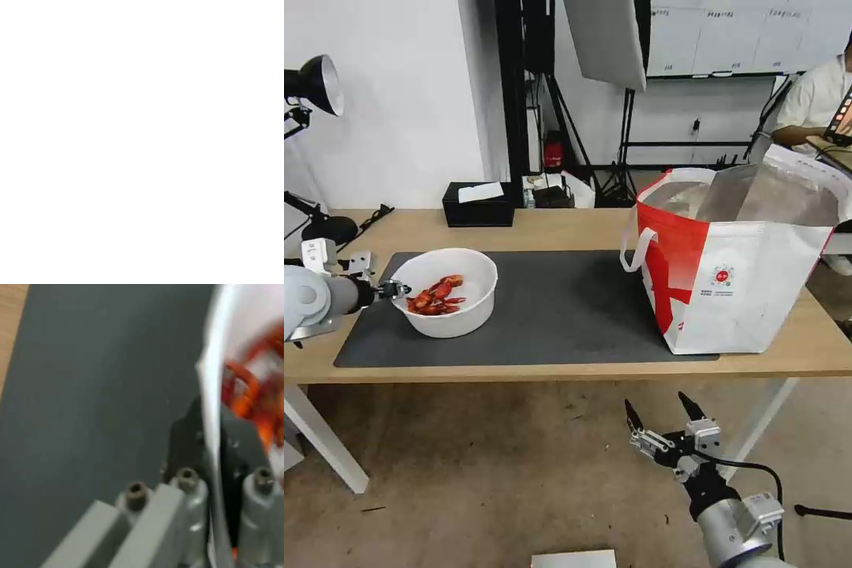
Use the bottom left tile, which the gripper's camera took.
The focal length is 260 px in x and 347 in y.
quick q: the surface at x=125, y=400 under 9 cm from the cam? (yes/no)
no
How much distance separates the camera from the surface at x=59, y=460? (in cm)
18.0
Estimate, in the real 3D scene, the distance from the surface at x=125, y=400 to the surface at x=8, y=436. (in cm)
7.6
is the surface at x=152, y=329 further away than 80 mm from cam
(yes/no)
yes
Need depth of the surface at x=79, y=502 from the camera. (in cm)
17.4
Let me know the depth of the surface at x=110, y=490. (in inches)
6.9
